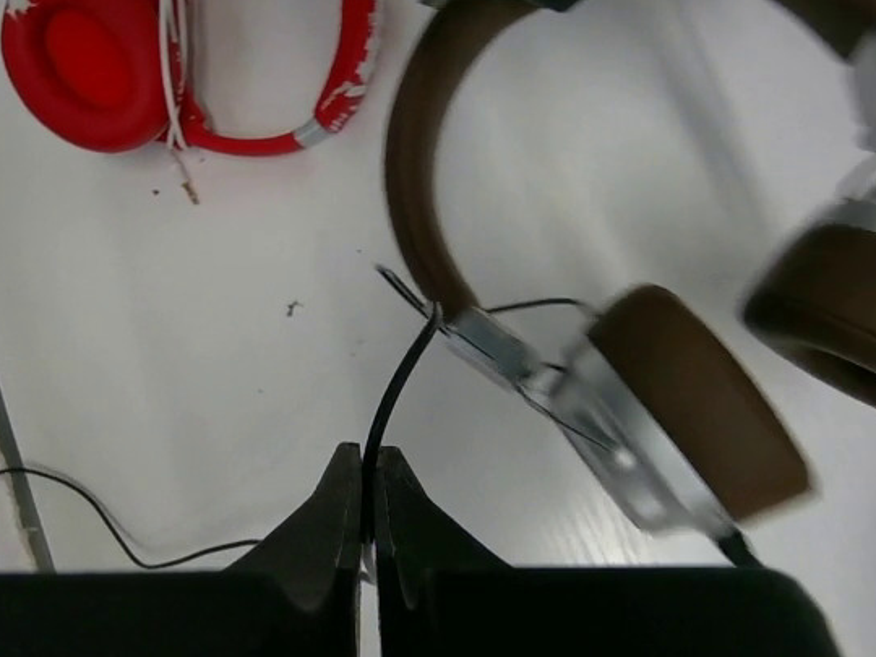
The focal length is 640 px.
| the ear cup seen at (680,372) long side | 0.067 metres. |
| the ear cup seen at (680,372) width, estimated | 0.025 metres. |
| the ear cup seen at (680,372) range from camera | 0.165 metres. |
